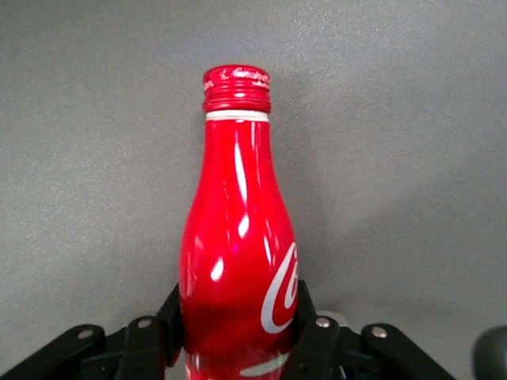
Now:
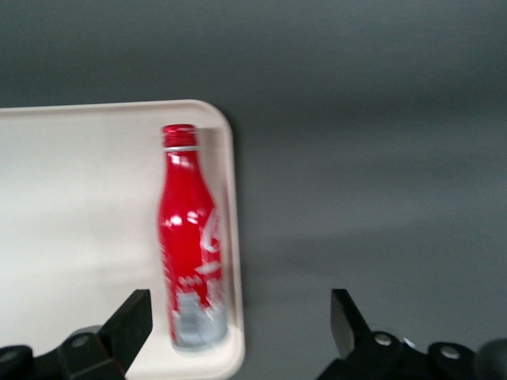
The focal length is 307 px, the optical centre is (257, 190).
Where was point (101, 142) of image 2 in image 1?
out of view
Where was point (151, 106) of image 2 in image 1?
out of view
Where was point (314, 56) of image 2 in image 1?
out of view
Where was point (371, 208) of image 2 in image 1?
[67, 108]
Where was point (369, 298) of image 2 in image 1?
[147, 268]
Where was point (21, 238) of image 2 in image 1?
out of view
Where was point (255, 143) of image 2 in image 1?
out of view
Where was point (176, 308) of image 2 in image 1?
out of view
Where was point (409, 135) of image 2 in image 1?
out of view
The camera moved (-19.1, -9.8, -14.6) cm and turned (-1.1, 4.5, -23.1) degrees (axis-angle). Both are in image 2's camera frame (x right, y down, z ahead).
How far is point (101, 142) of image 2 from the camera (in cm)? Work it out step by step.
Same point in image 1: out of view, so can't triangulate
Estimated depth ≈ 27.5 cm
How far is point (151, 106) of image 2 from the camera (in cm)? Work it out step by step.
Same point in image 1: out of view, so can't triangulate
Estimated depth ≈ 27.2 cm
